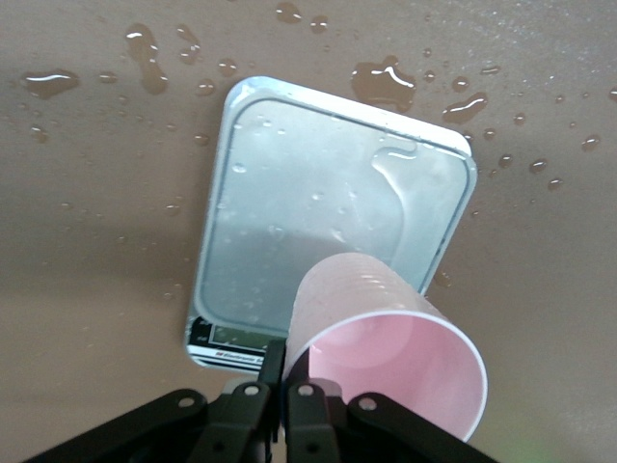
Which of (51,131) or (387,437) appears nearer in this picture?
(387,437)

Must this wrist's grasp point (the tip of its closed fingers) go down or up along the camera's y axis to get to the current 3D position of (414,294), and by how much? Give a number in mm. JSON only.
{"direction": "up", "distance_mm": 38}

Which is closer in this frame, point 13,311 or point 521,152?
point 521,152

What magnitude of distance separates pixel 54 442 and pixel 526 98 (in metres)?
0.456

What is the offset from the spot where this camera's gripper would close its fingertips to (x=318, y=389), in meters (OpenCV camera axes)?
(0.013, -0.013, -0.045)

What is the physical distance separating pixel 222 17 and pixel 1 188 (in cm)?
17.3

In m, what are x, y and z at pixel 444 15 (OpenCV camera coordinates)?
(0.076, -0.124, 0.210)

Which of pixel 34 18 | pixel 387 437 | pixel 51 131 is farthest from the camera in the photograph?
pixel 51 131

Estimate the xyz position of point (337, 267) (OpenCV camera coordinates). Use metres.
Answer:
(0.013, 0.016, 0.187)

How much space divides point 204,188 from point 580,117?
247 millimetres

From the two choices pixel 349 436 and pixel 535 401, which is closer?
pixel 349 436

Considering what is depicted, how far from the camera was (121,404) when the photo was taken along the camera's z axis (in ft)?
1.023

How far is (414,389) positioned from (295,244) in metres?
0.098

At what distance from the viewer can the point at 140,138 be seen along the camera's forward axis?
0.225 meters

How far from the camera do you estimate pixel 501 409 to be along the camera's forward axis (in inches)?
13.71

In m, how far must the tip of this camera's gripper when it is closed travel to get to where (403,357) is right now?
0.066

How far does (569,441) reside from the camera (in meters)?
0.374

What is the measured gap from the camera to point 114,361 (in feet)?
0.959

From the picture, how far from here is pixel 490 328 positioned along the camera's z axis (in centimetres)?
30.7

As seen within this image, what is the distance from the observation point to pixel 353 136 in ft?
0.642

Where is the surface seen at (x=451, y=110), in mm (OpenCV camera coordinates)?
(87, -78, 232)

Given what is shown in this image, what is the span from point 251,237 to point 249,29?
116 mm

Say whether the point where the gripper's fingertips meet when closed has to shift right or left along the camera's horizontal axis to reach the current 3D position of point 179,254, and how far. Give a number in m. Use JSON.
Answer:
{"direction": "left", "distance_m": 0.081}

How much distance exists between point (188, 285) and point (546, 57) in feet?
0.902

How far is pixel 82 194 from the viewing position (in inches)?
9.30

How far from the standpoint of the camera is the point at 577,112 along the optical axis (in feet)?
0.782

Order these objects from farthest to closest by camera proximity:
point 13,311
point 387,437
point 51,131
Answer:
point 13,311, point 51,131, point 387,437
